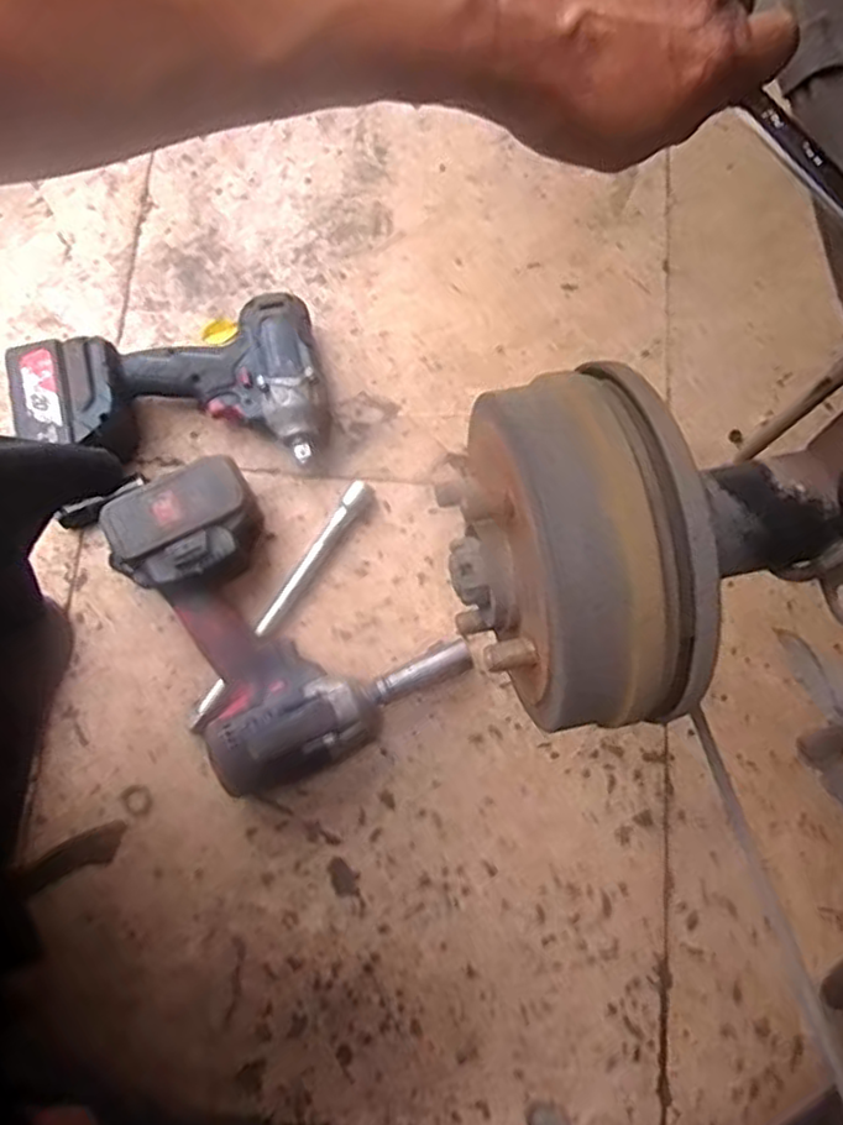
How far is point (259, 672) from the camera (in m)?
0.604
